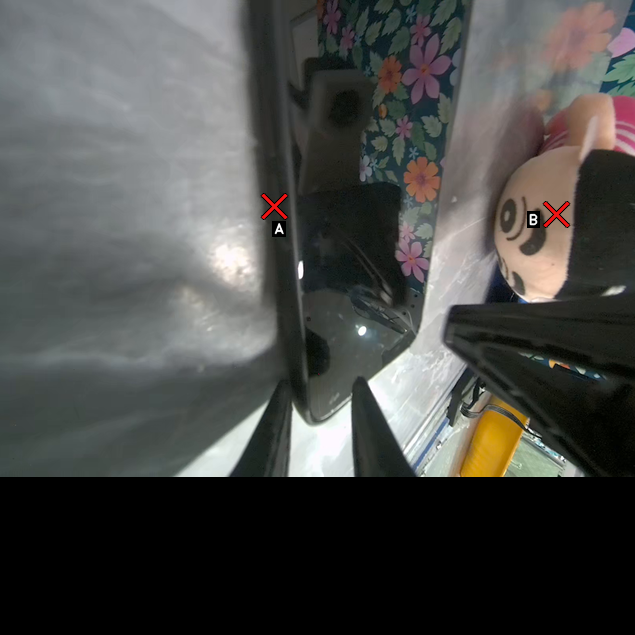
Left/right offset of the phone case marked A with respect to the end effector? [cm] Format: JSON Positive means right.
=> {"right_cm": -1.3}
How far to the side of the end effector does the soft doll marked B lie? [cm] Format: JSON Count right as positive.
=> {"right_cm": 14.3}
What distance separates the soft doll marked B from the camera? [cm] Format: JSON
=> {"answer_cm": 16.1}
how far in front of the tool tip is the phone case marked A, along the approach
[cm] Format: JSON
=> {"answer_cm": 0.9}
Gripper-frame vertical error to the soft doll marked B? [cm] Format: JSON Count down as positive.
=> {"down_cm": -2.9}
